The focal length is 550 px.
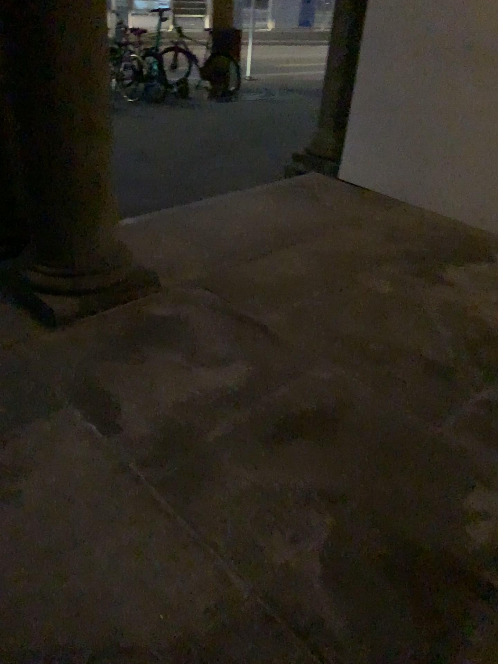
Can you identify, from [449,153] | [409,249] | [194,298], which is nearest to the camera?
[194,298]

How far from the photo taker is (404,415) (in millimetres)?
2180

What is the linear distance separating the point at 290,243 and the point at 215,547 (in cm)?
226

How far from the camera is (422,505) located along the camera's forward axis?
5.91 feet

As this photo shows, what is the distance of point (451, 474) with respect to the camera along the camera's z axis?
193 cm

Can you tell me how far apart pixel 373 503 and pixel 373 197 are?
122 inches

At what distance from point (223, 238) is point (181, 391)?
1.55 m

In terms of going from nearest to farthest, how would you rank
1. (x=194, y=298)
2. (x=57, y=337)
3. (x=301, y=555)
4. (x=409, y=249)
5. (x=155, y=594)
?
(x=155, y=594) → (x=301, y=555) → (x=57, y=337) → (x=194, y=298) → (x=409, y=249)

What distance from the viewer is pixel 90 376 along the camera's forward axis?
2232 millimetres

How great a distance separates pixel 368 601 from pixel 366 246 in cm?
245

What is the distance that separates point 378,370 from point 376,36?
2.81 metres

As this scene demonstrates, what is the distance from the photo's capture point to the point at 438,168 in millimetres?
3977

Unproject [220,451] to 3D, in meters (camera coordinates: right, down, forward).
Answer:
(-0.10, 0.45, 1.93)

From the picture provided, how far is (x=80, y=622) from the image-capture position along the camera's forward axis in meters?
1.39

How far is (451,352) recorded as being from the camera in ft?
8.42

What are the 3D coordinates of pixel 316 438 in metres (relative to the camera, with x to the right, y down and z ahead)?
(0.25, 0.42, 2.04)

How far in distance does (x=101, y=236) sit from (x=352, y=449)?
1.50 metres

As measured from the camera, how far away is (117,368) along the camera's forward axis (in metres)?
2.29

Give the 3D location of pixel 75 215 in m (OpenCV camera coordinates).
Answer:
(-0.77, -0.49, 2.45)

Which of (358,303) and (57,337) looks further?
(358,303)

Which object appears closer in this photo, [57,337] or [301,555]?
[301,555]

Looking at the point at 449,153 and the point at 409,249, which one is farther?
the point at 449,153

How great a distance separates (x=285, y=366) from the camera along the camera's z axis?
2.40 m
